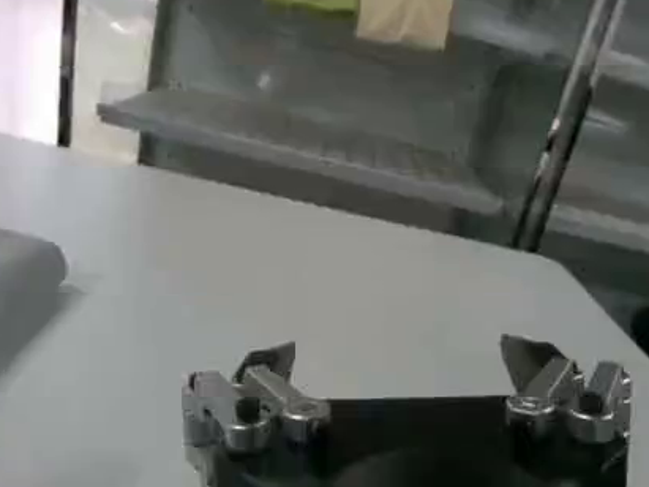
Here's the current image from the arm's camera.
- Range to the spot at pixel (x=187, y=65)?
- The z-distance from the camera to the spot at pixel (x=187, y=65) is 1.482 metres.
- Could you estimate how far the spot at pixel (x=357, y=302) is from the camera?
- The distance between the lens and the spot at pixel (x=357, y=302) is 0.437 metres.
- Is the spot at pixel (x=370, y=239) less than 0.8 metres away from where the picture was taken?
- Yes.
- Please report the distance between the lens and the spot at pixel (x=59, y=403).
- Along the camera's viewing axis, the spot at pixel (x=59, y=403) is 0.273 metres out.
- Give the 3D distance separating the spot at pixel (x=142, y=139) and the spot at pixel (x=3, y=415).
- The distance from the spot at pixel (x=142, y=139) to the spot at pixel (x=3, y=415) is 1.341 metres.
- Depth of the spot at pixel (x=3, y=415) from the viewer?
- The photo places the spot at pixel (x=3, y=415) at a depth of 0.261 metres.
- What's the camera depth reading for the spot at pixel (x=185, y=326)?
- The distance from the camera to the spot at pixel (x=185, y=326) is 0.356 metres.
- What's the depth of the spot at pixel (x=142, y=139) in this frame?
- The z-distance from the camera to the spot at pixel (x=142, y=139) is 1.505 metres.
